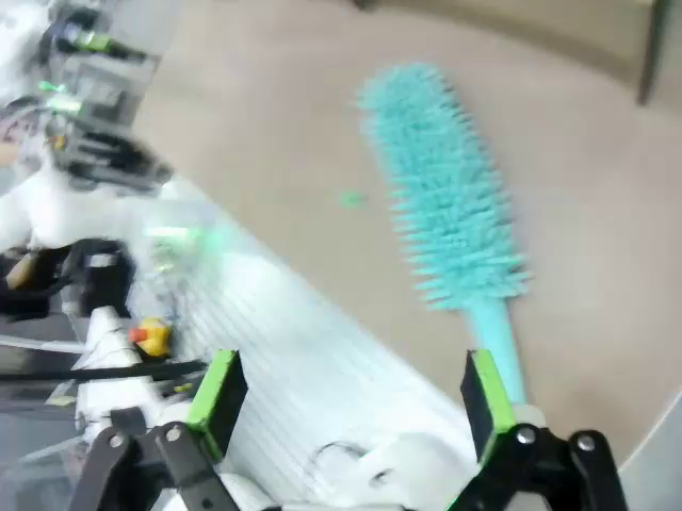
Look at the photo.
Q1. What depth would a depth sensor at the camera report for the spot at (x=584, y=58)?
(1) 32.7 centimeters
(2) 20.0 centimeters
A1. (1) 32.7 centimeters

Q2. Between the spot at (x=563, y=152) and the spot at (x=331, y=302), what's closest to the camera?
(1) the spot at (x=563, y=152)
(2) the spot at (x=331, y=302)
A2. (1) the spot at (x=563, y=152)

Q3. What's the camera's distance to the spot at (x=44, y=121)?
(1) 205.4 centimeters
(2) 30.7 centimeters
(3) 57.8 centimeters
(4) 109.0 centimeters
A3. (1) 205.4 centimeters

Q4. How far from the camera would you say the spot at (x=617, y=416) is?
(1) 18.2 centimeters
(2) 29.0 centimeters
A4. (2) 29.0 centimeters

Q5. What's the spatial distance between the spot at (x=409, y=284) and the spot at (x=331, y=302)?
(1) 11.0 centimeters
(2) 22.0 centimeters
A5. (1) 11.0 centimeters

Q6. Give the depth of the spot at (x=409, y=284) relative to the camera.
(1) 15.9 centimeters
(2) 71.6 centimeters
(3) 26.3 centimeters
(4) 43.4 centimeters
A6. (4) 43.4 centimeters

